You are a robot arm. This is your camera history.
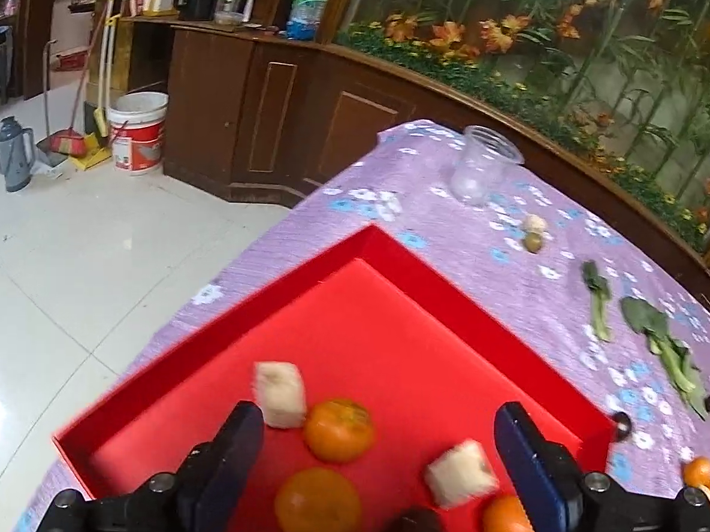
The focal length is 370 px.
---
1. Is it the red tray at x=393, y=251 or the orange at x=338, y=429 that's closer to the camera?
the orange
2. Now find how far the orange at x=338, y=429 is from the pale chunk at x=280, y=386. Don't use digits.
three centimetres
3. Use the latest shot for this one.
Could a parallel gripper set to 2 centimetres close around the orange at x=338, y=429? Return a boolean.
false
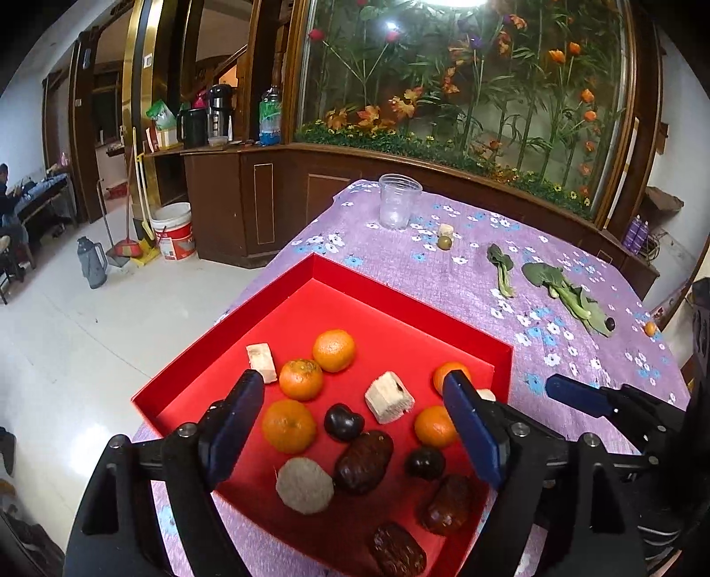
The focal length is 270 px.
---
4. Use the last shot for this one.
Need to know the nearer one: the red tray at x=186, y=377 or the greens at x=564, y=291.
the red tray
